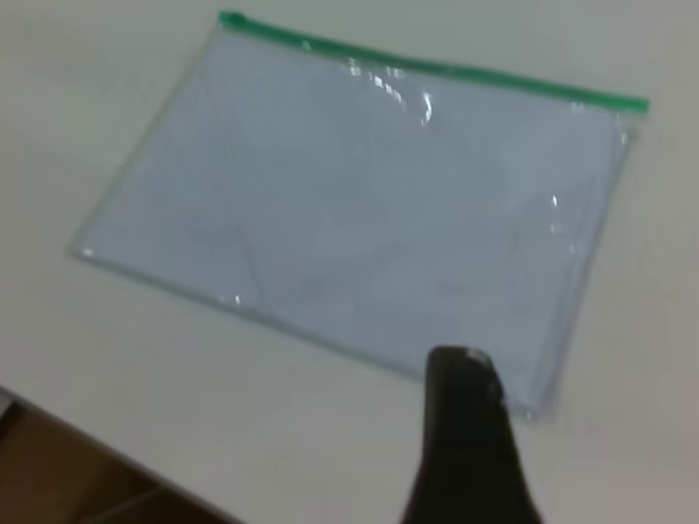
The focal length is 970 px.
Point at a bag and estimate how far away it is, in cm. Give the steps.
Pixel: (364, 205)
Edge pixels: (165, 107), (590, 260)
Apparent span = sqrt((590 - 165)**2 + (260 - 107)**2) = 452 px
Physical span ~ 30.8 cm
Depth = focal length * physical span / apparent span = 970 * 30.8 / 452 = 66.1 cm
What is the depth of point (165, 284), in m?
0.62
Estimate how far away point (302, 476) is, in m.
0.54
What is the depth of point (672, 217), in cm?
61.6
